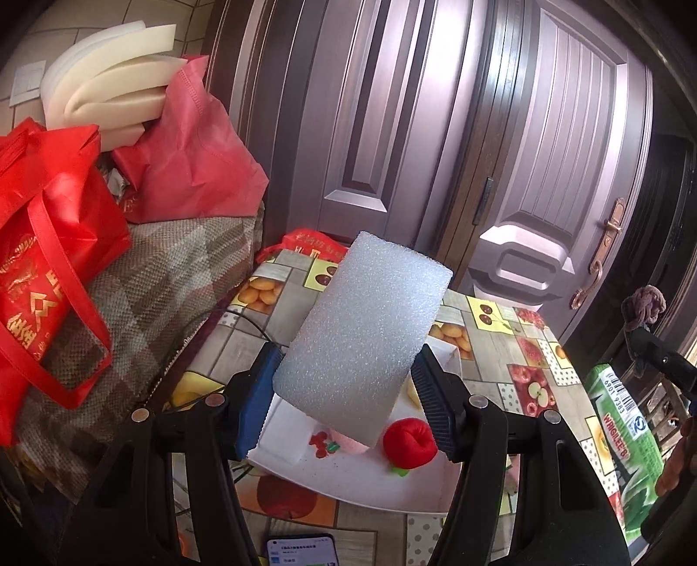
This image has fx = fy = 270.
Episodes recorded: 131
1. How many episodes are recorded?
131 episodes have been recorded.
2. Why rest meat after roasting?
To keep it juicy
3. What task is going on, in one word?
Grasping
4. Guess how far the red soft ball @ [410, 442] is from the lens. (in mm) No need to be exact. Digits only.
274
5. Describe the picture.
A black gripper holds a white foam block above a white tray with soft toy-like items on a fruit-patterned table, with red bags to the left and dark doors behind.
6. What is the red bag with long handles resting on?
a plaid cloth surface
